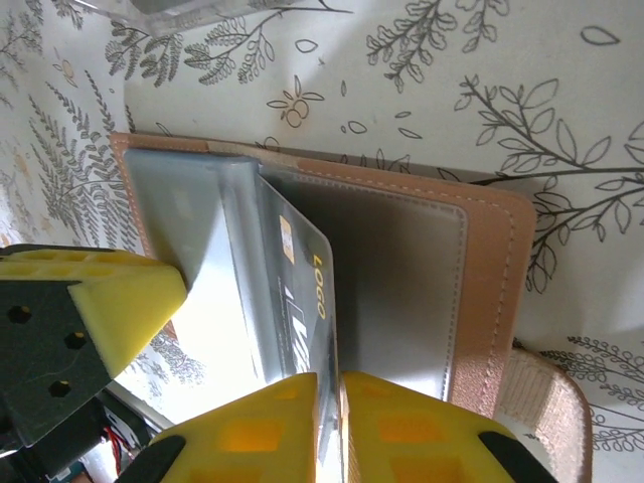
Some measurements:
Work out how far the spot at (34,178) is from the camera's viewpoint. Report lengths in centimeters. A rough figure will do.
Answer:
25 cm.
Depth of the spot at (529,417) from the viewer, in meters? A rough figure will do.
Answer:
0.10 m.
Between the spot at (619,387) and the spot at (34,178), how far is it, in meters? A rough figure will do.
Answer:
0.31 m.
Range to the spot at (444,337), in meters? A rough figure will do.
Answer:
0.10 m.
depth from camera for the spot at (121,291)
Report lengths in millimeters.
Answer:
133 mm.
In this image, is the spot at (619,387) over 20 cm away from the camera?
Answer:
No.
